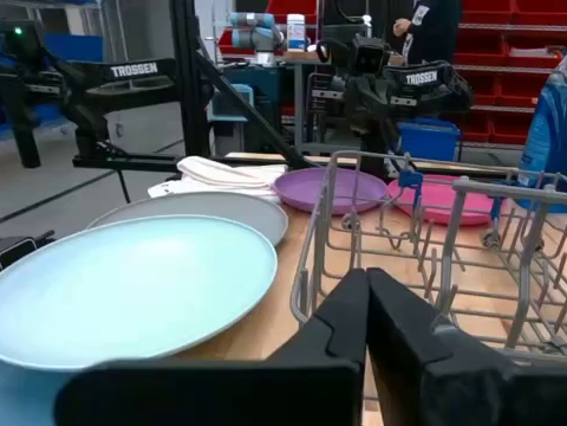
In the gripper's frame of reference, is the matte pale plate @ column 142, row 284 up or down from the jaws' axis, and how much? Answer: down 163 millimeters
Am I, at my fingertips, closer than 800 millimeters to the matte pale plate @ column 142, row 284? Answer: yes
